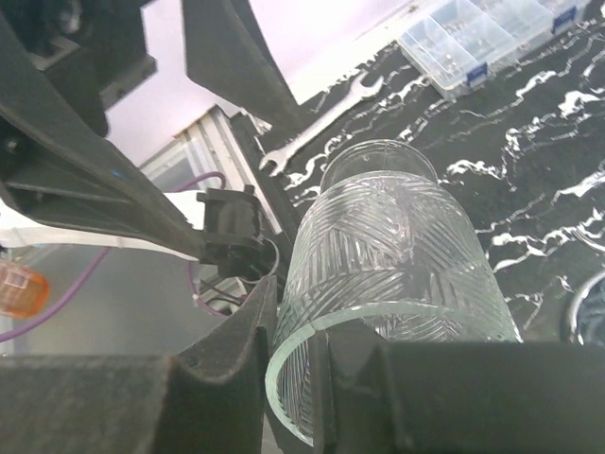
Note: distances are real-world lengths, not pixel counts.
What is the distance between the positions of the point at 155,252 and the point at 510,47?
0.57 meters

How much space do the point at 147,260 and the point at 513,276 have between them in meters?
0.52

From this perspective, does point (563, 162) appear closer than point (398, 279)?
No

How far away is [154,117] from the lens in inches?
26.92

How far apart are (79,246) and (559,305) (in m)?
0.72

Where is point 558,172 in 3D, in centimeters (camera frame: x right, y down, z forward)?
(28.8, -6.1, 46.2)

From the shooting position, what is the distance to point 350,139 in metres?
0.59

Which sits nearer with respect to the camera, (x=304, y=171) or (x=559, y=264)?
(x=559, y=264)

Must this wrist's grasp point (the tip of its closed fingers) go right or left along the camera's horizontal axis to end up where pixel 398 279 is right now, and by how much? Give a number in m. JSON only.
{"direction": "right", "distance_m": 0.034}

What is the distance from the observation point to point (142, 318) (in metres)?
0.60

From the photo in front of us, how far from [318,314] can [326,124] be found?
1.774 feet

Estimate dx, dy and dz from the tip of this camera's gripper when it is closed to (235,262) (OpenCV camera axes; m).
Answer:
(-0.064, 0.020, 0.302)

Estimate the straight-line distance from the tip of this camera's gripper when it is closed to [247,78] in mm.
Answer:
122

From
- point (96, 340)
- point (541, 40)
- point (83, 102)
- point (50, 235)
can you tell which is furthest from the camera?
point (96, 340)

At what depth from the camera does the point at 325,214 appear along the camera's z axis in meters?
0.14

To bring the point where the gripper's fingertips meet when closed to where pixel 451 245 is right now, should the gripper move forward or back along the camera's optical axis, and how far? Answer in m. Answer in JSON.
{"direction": "back", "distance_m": 0.029}

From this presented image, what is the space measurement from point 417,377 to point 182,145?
746mm

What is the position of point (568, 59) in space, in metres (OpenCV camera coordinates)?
(0.333, -0.210, 0.513)

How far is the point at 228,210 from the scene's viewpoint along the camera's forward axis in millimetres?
446

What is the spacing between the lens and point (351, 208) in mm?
135

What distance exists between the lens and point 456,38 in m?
0.54

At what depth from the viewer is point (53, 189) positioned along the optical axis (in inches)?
6.21

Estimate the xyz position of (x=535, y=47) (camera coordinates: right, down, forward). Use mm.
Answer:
(303, -233, 533)

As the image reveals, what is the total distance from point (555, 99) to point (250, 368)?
0.56 metres

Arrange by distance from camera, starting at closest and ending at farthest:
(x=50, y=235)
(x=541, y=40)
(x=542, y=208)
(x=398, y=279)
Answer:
(x=398, y=279)
(x=50, y=235)
(x=542, y=208)
(x=541, y=40)

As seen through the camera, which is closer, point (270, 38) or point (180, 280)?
point (180, 280)

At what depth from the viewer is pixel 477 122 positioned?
52.5 cm
